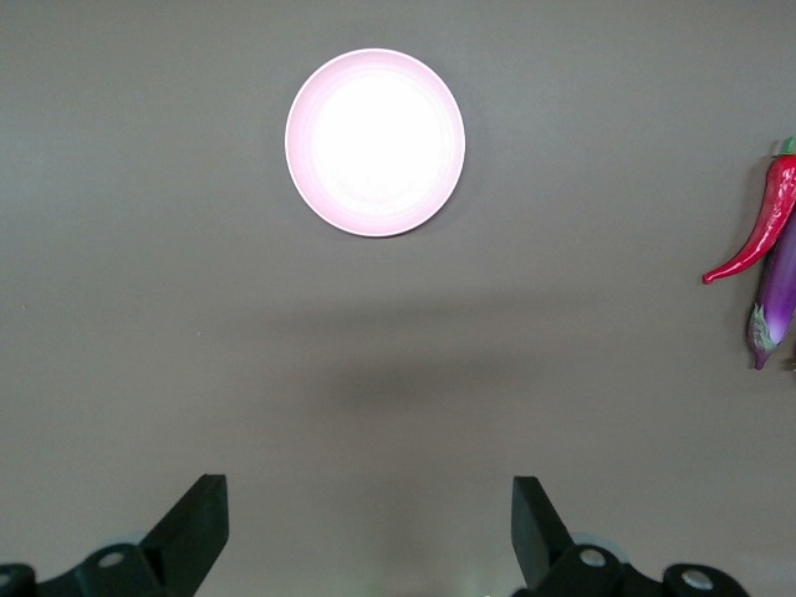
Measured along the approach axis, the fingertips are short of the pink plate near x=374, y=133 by 39.1 cm.
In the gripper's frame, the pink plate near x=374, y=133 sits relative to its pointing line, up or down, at 21.8 cm up.
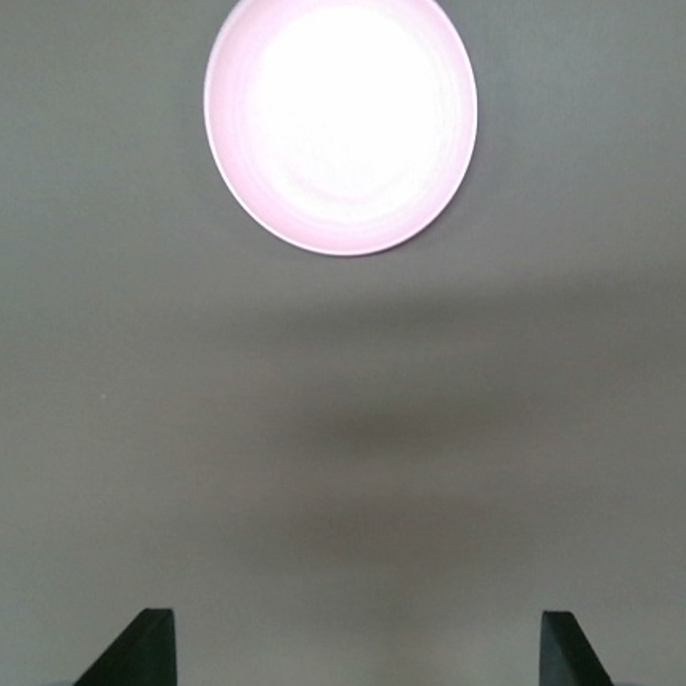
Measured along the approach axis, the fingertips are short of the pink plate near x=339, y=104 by 31.2 cm.
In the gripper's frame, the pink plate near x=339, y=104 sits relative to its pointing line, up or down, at 24.6 cm up.
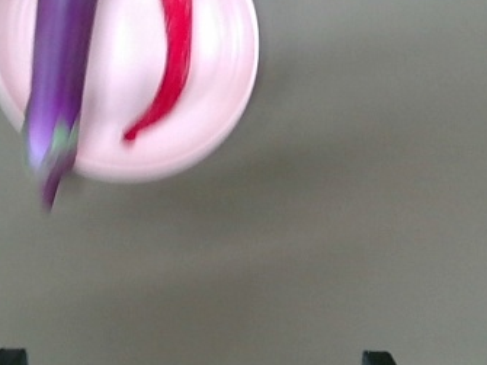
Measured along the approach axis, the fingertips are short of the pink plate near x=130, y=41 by 27.0 cm.
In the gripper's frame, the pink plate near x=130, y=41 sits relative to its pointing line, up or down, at 12.1 cm up.
